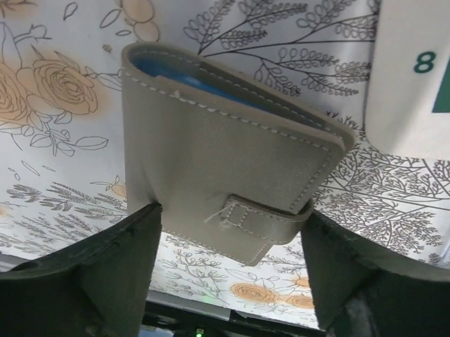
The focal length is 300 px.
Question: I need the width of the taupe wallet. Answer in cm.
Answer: 8.1

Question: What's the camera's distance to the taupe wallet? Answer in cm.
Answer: 10.1

